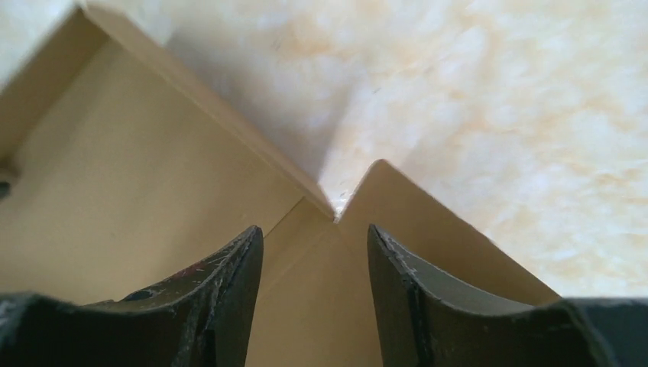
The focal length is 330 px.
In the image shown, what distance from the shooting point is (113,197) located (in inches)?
10.54

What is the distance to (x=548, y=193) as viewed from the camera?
0.307 meters

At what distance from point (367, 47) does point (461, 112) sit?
0.318 feet

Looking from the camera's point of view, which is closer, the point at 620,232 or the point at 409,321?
the point at 409,321

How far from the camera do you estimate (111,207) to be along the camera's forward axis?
0.270 m

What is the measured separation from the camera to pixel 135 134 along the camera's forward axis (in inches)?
10.09

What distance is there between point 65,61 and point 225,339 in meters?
0.234

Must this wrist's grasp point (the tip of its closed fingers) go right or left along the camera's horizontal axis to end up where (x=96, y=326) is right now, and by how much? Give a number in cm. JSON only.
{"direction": "left", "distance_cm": 2.6}

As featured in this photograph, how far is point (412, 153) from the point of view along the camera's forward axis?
0.934 ft

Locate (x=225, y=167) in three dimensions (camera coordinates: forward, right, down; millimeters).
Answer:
(270, -81, -15)

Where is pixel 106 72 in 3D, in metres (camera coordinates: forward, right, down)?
(0.243, -0.162, -0.084)

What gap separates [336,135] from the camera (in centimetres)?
27.4

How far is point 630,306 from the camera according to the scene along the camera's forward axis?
0.108 feet

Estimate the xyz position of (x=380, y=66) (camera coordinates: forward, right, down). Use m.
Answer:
(0.263, 0.045, -0.095)

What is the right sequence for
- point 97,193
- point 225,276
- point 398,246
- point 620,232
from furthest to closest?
point 620,232, point 97,193, point 398,246, point 225,276

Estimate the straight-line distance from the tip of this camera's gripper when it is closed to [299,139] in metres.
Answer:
0.137

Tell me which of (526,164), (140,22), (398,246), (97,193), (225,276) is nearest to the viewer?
(225,276)

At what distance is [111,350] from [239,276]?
0.057 metres

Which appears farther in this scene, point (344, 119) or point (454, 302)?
point (344, 119)

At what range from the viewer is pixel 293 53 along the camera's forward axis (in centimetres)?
25.5

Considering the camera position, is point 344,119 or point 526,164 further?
point 526,164

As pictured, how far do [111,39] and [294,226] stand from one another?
0.199 meters

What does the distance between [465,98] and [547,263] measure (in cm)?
19.1

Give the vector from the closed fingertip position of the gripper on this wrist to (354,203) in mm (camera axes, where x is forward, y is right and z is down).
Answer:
(138, 30, -5)

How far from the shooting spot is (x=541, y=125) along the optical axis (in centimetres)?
28.9

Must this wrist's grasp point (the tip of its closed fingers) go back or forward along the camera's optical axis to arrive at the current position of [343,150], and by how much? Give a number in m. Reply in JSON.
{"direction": "forward", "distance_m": 0.129}

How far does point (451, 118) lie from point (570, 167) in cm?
12.8
